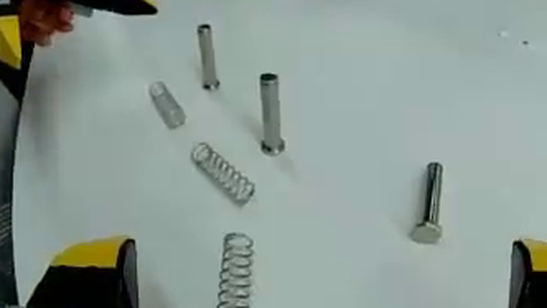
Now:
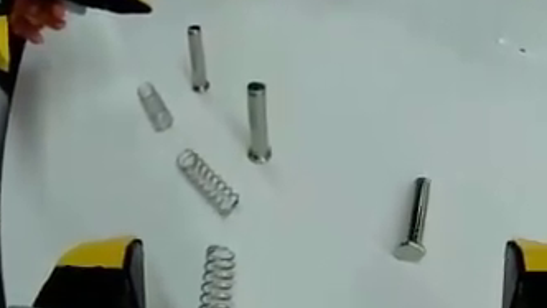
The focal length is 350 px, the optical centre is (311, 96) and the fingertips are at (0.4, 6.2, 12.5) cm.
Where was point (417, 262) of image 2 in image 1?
[434, 244]
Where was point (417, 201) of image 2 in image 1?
[431, 185]
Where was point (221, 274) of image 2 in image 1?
[239, 261]
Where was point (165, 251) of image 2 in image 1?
[175, 244]
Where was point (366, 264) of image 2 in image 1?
[383, 248]
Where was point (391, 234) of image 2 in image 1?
[406, 217]
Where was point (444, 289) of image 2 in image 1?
[457, 274]
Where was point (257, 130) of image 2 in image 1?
[270, 122]
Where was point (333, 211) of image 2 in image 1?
[348, 198]
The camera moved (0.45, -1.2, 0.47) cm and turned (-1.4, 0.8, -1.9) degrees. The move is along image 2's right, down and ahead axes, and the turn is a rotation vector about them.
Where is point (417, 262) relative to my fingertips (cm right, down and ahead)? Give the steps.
Same point in image 1: (434, 244)
Lens distortion: too large to triangulate
Depth by eye ≈ 17.4 cm
Right of the camera ≈ 6.0 cm
Down from the camera ≈ 9.4 cm
From the fingertips = (right, down, depth) - fingertips = (6.0, 9.4, 17.4) - (0.4, 6.2, 12.5) = (5.6, 3.2, 4.9) cm
Between the fingers? no
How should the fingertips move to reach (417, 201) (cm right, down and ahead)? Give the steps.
Same point in image 1: (431, 185)
Lens distortion: small
Without the rotation = (431, 185) rotated by (1.4, -0.8, 1.9) degrees = (422, 179)
Parallax in y = 179 - 201 = -22 px
Pixels from centre = 179 - 96 = 83 px
Depth = (focal length * move down - pixels from centre * move ahead) / parallax = (350 * (-1.2) - 83 * 0.47) / (-22) = (-420 - 39.01) / (-22) = -459.01 / (-22) = 20.9 cm
Right of the camera ≈ 6.8 cm
Down from the camera ≈ 6.7 cm
From the fingertips = (right, down, depth) - fingertips = (6.8, 6.7, 20.9) - (0.4, 6.2, 12.5) = (6.4, 0.5, 8.4) cm
Between the fingers? no
